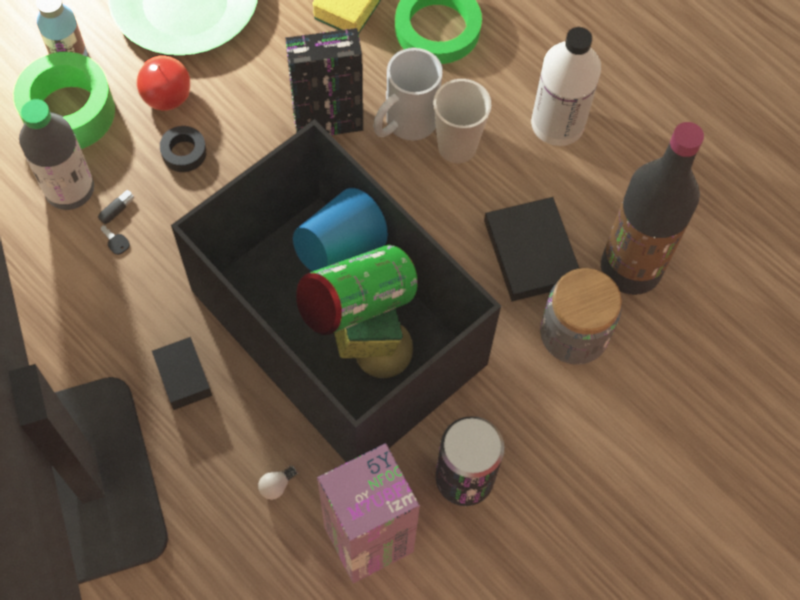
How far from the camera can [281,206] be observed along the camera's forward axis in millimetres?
1491

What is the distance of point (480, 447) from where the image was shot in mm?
1300

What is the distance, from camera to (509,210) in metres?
1.525

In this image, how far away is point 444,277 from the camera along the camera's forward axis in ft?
4.524

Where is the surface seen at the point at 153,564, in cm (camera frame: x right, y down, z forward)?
(-26.6, 28.6, 136.6)

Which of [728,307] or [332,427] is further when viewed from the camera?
[728,307]

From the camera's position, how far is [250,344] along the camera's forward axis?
4.650 feet

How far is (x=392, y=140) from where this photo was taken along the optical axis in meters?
1.588

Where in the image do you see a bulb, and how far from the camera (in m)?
[276, 482], 1.378 m

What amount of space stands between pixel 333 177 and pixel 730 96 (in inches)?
21.28

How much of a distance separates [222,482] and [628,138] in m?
0.661

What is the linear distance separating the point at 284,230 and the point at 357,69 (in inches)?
8.42

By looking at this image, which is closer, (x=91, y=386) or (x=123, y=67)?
(x=91, y=386)

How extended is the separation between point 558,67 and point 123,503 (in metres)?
0.696

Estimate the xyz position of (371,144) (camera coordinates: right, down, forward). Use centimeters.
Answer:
(-3.6, -19.5, 158.5)

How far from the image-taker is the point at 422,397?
1.360 meters

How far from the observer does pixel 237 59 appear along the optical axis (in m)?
1.632

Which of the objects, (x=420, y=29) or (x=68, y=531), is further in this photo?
(x=420, y=29)
